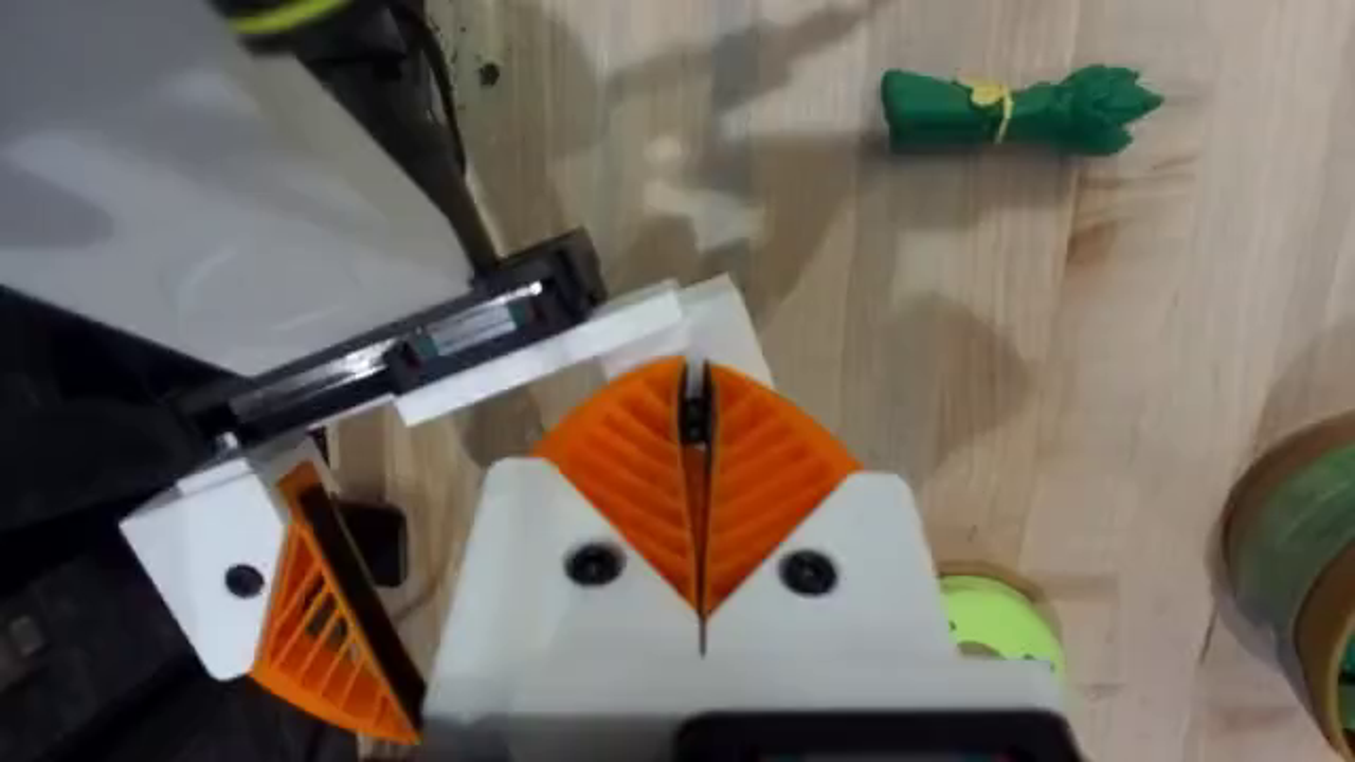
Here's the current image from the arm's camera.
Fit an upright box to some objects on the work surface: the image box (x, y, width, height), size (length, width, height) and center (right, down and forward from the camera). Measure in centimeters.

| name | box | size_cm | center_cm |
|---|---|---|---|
| green bundle | [881, 66, 281, 91] | [9.9, 3.2, 2.9] | [13.2, -10.9, 30.8] |

